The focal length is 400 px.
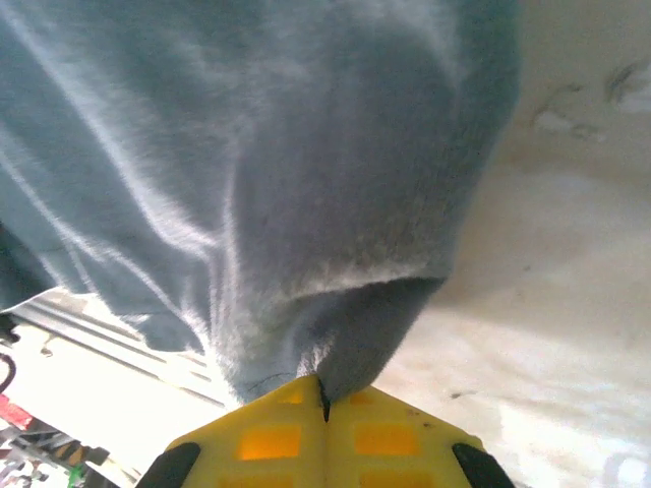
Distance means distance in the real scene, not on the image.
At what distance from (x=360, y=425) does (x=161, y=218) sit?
6.9cm

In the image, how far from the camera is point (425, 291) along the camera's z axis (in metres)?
0.09

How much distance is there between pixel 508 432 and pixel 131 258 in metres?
0.13

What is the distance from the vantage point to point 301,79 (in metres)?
0.07

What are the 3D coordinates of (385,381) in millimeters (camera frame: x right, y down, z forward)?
(20, 45, 135)

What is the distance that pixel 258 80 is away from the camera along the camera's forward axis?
0.07 m

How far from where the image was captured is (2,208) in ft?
0.48

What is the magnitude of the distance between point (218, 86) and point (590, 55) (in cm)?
5.9

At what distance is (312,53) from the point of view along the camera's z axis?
0.206 feet

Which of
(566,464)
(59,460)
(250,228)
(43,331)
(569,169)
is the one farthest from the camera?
(59,460)

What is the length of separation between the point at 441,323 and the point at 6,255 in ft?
0.58

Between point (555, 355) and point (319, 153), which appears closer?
point (319, 153)

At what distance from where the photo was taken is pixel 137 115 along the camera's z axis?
82 millimetres

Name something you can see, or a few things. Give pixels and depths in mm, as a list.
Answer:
- grey t-shirt (254, 153): 80 mm

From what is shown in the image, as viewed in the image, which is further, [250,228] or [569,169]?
[250,228]

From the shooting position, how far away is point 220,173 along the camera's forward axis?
3.41 inches

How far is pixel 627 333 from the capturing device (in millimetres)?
81

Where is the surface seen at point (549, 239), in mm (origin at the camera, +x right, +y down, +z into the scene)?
(42, -2, 74)
